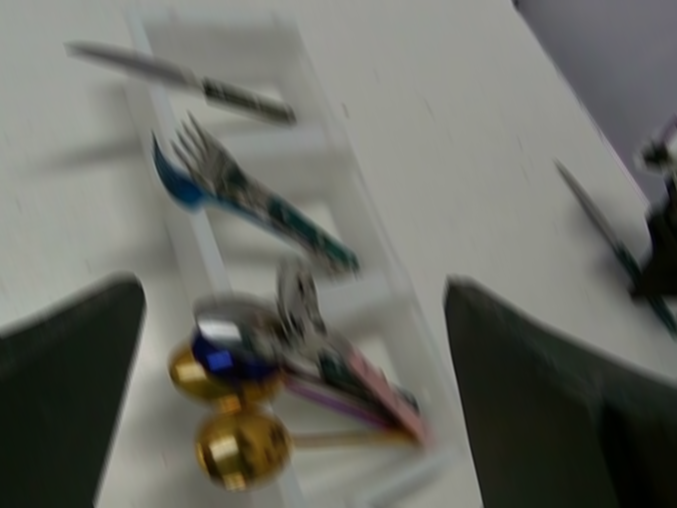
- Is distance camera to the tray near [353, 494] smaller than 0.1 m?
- no
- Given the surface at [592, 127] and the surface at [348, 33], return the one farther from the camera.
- From the camera's viewpoint, the farther of the surface at [592, 127] and the surface at [348, 33] is the surface at [592, 127].
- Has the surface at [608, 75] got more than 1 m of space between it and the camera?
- no
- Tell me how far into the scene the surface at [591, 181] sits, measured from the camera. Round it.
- Seen from the camera, the surface at [591, 181] lies at a depth of 0.71 m.
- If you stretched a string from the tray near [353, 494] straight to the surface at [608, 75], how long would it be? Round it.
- The distance separating the tray near [353, 494] and the surface at [608, 75] is roughly 0.72 m.
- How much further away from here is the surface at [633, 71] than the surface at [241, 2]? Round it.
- Depth-wise, the surface at [633, 71] exceeds the surface at [241, 2] by 0.22 m.
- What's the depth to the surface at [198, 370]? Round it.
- The surface at [198, 370] has a depth from the camera of 0.30 m.
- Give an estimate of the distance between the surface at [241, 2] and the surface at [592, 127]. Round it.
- The real-world distance between the surface at [241, 2] and the surface at [592, 127] is approximately 0.49 m.
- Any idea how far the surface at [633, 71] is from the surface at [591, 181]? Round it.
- Taking depth into account, the surface at [633, 71] and the surface at [591, 181] are 0.20 m apart.
